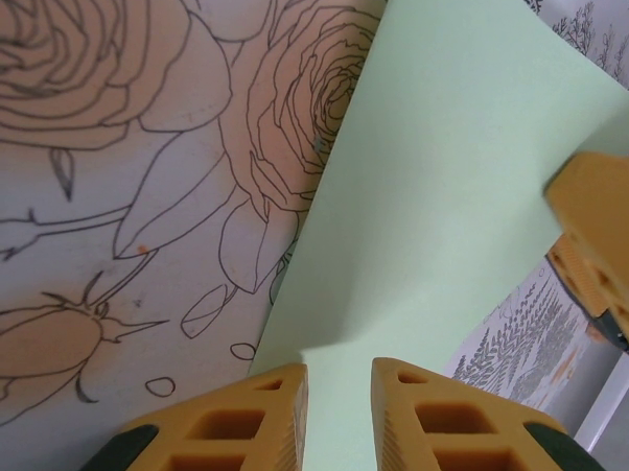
**Approach-axis distance from fingertips to the pale green sheet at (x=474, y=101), please. In millimetres, please. Number only.**
21

**Say whether the arm needs to shift left or right to align with the pale green sheet.**
right

